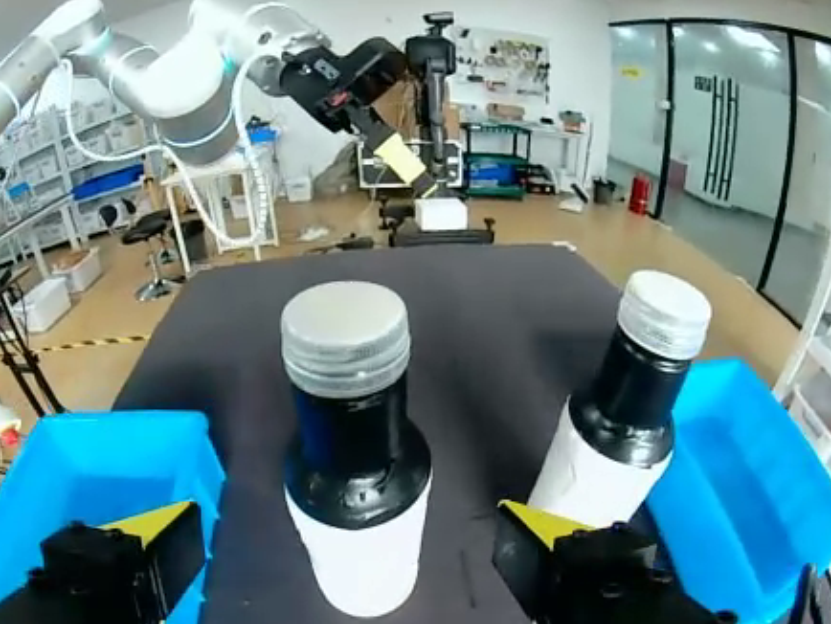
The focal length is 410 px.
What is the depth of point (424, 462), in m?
0.154
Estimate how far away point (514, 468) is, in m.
0.305
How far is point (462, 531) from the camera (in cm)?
26.4
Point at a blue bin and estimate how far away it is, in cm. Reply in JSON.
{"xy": [96, 469], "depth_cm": 29.4}
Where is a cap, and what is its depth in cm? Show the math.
Location: (343, 330)
Edge pixels: (282, 339), (408, 339)
Apparent span = 408 − 282 = 126 px
Actual span ≈ 3.6 cm
Depth = focal length × actual span ÷ apparent span = 410 × 3.6 ÷ 126 = 11.7 cm
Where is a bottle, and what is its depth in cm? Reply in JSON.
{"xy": [611, 446], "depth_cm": 15.0}
